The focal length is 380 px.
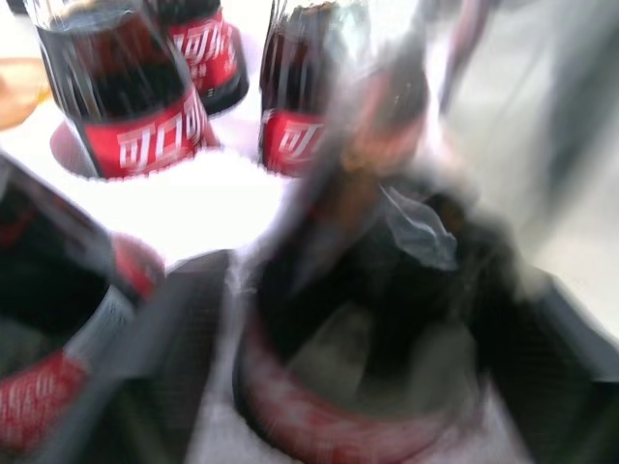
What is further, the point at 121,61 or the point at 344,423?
the point at 121,61

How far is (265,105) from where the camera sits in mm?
142

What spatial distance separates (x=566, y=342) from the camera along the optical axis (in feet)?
0.208

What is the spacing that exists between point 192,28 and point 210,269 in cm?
15.7

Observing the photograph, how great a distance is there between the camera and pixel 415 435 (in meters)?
0.077

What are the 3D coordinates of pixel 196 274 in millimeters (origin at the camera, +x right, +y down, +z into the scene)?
(-24, 9, 81)

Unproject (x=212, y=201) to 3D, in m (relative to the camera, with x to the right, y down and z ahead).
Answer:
(-0.033, -0.011, 0.132)

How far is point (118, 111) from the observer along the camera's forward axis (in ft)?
0.430

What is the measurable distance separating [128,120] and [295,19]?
0.067 metres

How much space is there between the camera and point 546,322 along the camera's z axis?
0.220ft

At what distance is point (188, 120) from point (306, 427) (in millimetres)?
116

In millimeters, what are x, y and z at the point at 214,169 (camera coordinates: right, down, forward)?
(-36, -24, 144)

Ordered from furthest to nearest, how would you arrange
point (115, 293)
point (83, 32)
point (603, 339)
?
point (83, 32) → point (115, 293) → point (603, 339)

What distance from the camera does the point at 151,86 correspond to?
13.4 cm

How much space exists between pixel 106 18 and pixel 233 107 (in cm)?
9.5

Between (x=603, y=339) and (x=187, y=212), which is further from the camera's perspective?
(x=187, y=212)

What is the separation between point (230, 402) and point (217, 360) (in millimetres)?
11

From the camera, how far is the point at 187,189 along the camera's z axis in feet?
0.449

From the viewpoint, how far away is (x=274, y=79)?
135mm

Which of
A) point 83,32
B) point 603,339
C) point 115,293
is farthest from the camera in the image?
point 83,32

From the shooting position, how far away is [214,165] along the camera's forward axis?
145mm
